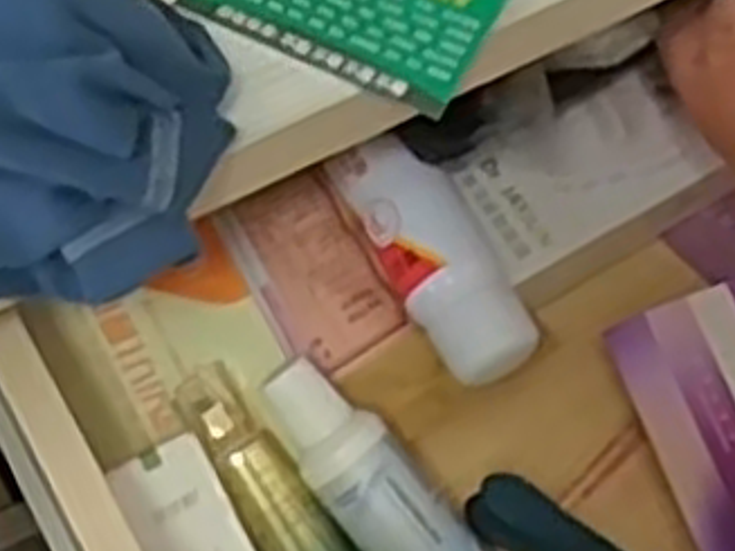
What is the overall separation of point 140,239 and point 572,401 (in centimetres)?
22.4

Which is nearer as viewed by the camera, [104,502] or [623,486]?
[104,502]

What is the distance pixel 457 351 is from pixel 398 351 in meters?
0.029

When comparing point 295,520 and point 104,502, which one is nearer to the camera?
point 104,502

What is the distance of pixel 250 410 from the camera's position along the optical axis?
0.523 m

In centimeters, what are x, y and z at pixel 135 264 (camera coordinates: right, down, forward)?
(-6.3, -0.3, 40.1)

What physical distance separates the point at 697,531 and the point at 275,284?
17.7 cm

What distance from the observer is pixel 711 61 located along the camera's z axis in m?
0.506

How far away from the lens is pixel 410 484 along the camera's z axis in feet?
1.647

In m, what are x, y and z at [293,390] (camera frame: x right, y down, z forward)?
(-0.025, 0.039, 0.506)

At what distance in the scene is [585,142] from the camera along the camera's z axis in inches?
22.81

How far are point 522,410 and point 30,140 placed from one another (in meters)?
0.249

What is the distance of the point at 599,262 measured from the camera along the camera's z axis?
23.74 inches

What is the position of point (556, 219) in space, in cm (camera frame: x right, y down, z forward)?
(7.1, -2.1, 55.9)

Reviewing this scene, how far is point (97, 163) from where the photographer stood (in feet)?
1.261

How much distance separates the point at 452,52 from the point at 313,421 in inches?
5.63

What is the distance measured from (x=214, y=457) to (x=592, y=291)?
175mm

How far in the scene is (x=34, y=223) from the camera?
39.3 cm

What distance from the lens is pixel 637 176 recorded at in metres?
0.575

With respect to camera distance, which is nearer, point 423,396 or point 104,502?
point 104,502

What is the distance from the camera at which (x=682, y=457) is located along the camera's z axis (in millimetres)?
543
